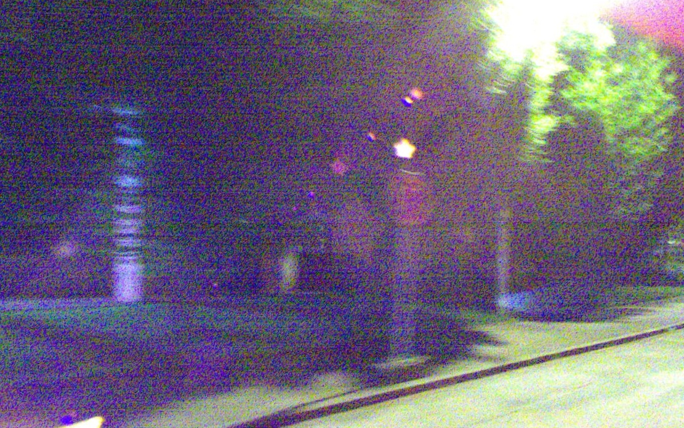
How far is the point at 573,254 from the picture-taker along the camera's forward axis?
19.7 meters

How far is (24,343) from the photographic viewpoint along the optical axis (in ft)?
25.5

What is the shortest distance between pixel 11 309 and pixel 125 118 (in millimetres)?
5420

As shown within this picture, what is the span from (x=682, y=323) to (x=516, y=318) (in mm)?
3716

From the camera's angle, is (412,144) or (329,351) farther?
(412,144)

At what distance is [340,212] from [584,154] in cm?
704

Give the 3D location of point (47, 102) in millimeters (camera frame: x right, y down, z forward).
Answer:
(-2877, -1062, 5668)

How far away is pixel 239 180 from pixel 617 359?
6476 millimetres

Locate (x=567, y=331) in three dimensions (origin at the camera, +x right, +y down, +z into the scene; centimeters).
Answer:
(433, 224, 1276)

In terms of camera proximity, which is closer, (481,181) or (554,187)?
(481,181)

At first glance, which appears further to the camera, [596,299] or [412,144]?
[596,299]

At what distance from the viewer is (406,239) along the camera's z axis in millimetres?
11950

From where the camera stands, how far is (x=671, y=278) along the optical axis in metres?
30.1

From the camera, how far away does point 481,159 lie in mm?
12014

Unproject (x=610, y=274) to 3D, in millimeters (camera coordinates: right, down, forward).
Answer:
(11555, 2615, 29042)

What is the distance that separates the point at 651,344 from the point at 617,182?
25.7 feet

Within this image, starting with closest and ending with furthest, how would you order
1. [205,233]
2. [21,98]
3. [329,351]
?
[21,98] → [205,233] → [329,351]

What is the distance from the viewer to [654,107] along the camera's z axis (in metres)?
18.2

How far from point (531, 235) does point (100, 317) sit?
1163 cm

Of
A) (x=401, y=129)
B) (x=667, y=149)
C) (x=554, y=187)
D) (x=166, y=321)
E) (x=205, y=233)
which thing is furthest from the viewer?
(x=667, y=149)

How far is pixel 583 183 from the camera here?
18816 mm

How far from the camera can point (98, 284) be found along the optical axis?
58.7 feet

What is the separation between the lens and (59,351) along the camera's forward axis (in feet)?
25.2
